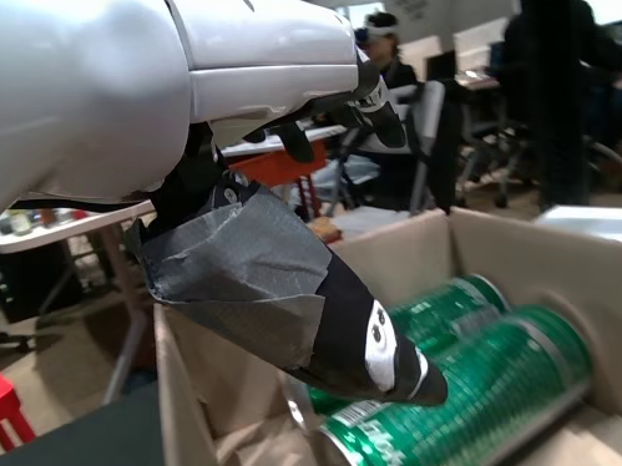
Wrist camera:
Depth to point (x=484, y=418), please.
~7.9 in

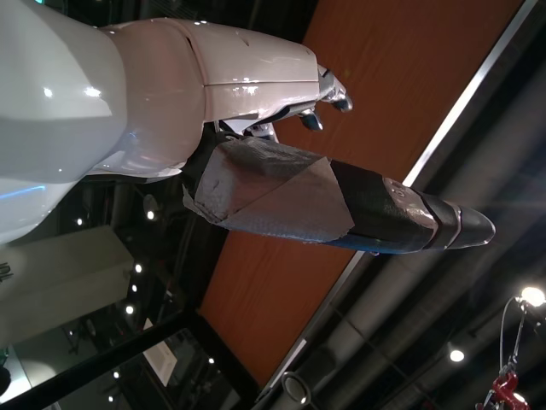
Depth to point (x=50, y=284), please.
~168.9 in

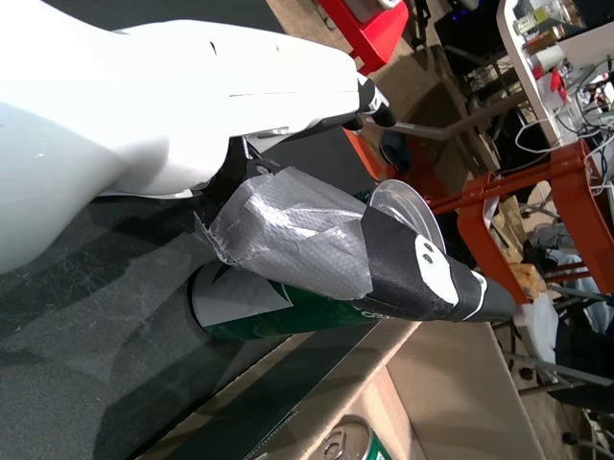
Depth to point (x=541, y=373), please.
~55.7 in

